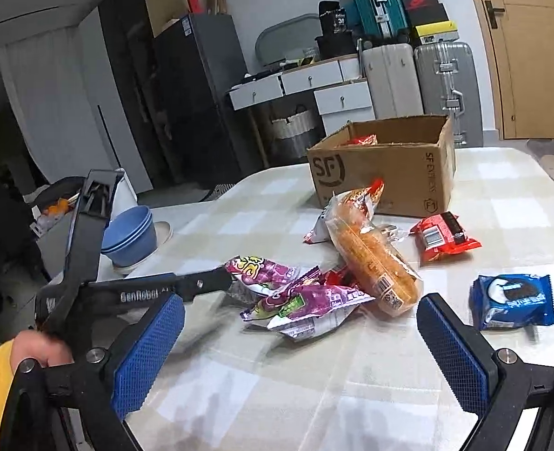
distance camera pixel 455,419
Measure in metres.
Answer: Roughly 0.13 metres from the viewpoint.
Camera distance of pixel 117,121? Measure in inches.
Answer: It's about 116 inches away.
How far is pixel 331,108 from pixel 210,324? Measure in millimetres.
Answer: That's roughly 1824 millimetres.
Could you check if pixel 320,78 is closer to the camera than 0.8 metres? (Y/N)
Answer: N
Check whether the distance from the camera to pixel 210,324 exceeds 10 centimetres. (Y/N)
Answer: Y
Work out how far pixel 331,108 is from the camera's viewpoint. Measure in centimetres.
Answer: 182 centimetres or so.
